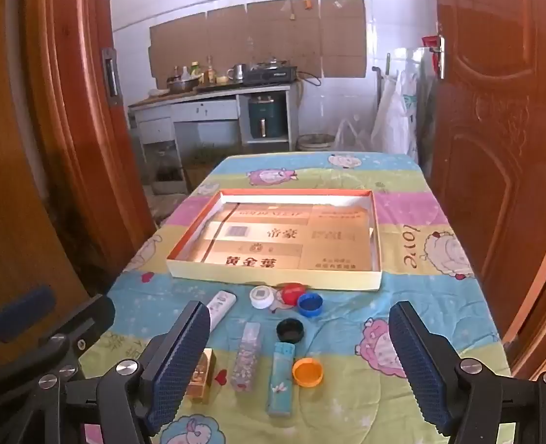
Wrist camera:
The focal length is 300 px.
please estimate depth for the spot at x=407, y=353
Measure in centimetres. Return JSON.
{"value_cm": 8.9}

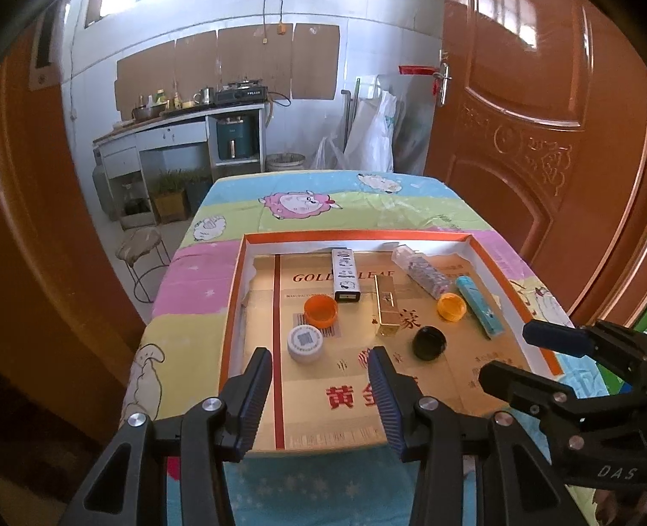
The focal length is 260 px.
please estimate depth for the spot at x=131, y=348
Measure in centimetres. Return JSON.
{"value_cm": 18.6}

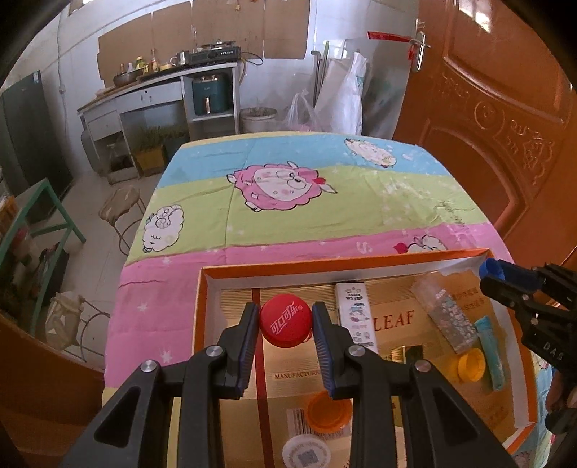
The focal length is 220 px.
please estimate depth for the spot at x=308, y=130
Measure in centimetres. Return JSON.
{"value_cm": 101.4}

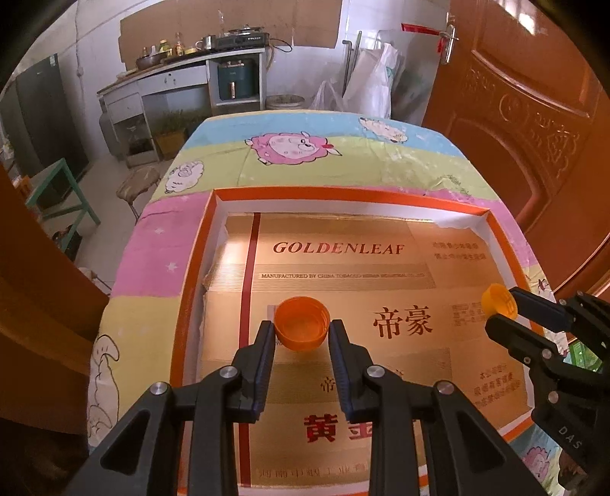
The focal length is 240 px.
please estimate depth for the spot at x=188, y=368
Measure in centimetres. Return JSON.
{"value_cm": 12.3}

